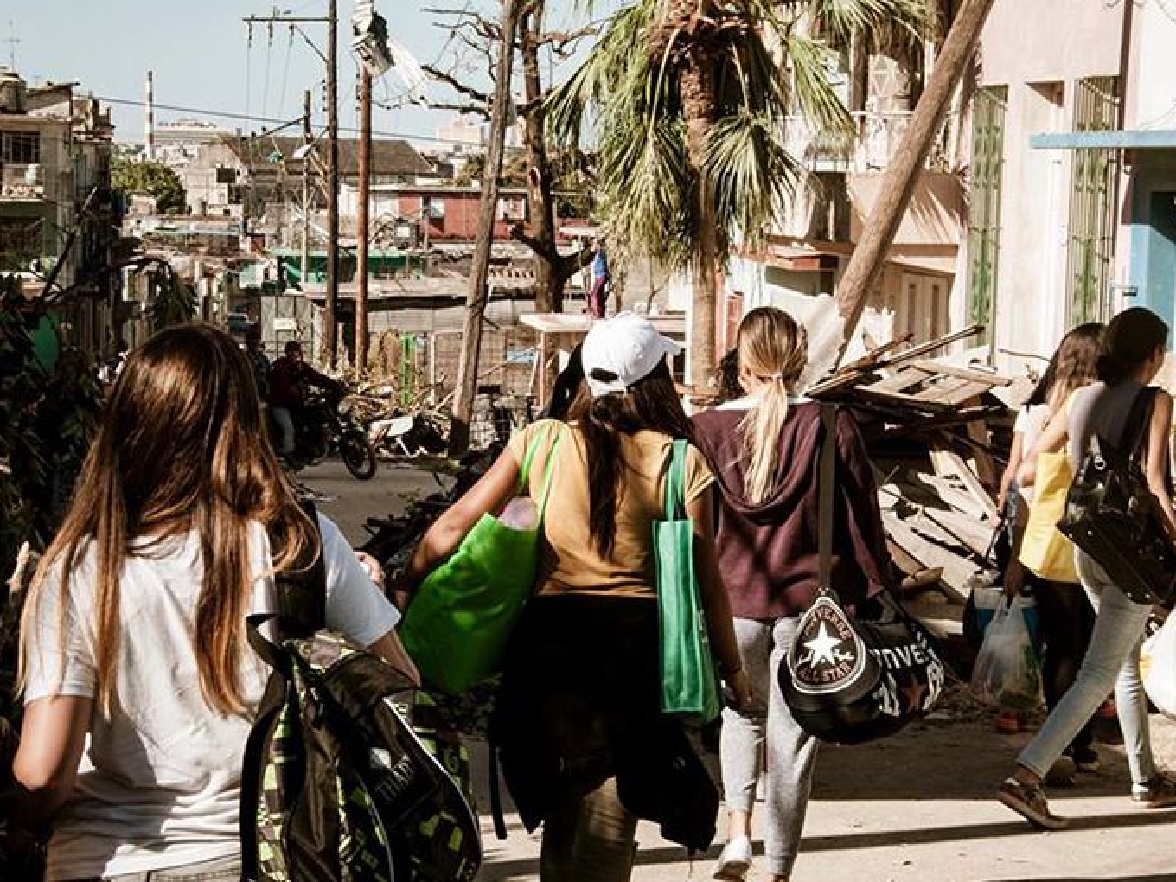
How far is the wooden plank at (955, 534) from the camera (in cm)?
1261.3
